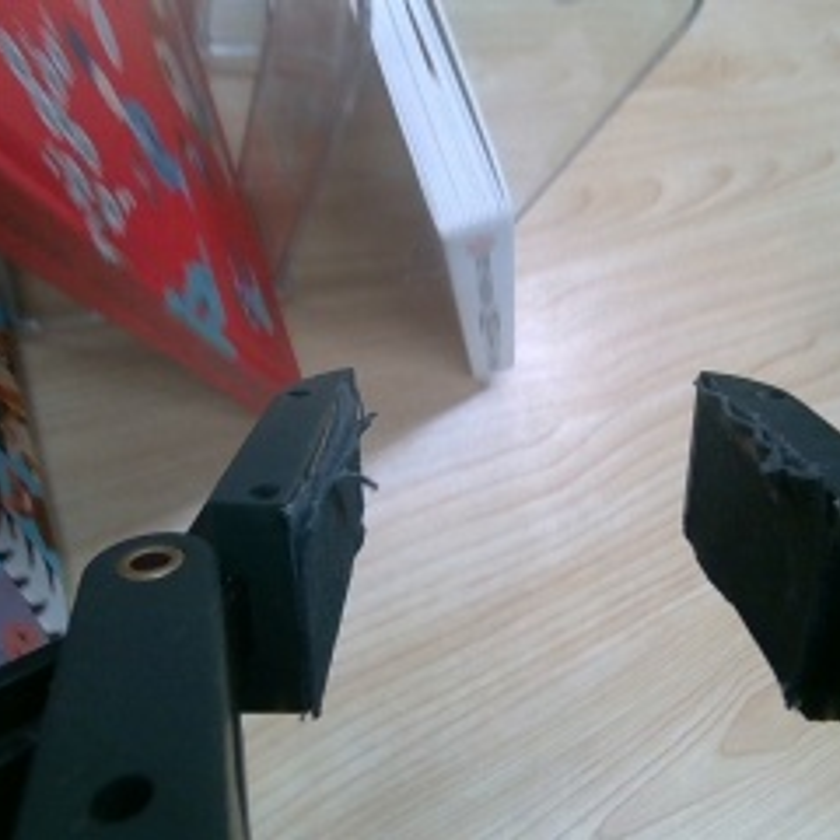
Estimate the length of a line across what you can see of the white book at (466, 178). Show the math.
Physical size ~ 1.7 cm
Endpoints: (423, 192), (500, 169)
Size in pixels = sqrt((500 - 423)**2 + (192 - 169)**2) = 80 px
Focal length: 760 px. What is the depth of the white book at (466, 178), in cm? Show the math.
Depth = focal length * physical size / size in pixels = 760 * 1.7 / 80 = 16.1 cm
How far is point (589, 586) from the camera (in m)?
0.272
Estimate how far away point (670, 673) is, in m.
0.273
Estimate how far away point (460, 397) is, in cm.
27.6
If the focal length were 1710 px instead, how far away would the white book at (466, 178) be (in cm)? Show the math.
Depth = focal length * physical size / size in pixels = 1710 * 1.7 / 80 = 36.3 cm
